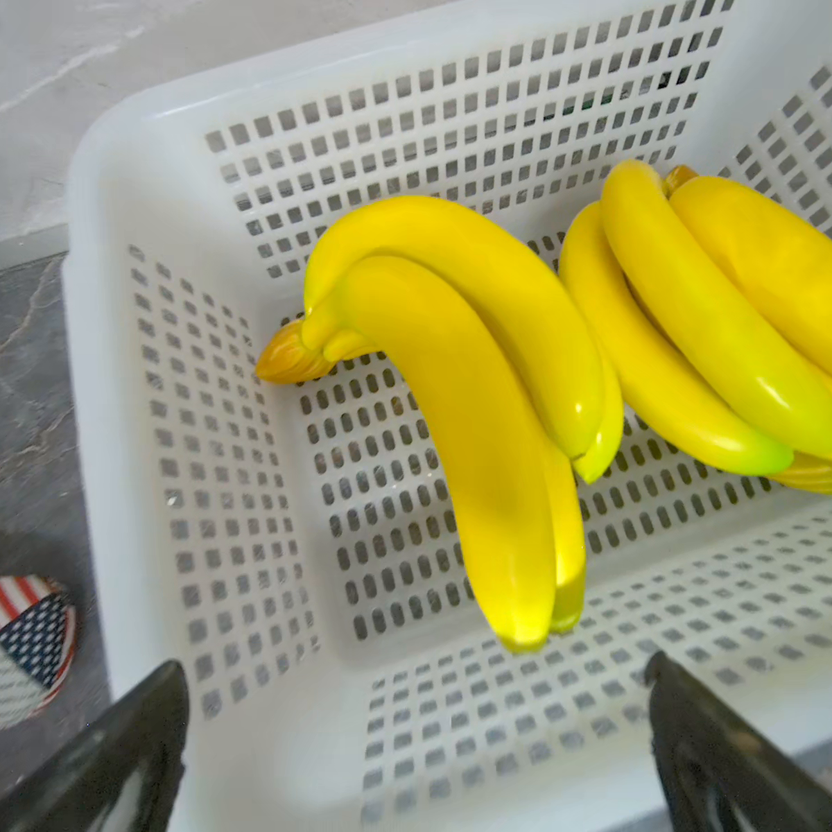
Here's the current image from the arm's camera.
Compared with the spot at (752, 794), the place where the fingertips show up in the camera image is higher.
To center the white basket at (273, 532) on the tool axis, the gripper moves 3 inches left and 2 inches down.
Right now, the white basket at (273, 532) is 5 inches from the gripper tips.
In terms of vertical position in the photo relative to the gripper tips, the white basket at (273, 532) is further up.
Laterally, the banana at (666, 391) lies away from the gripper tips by 4 inches right.
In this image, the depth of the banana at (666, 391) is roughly 8 inches.
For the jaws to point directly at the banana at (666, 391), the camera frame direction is up.
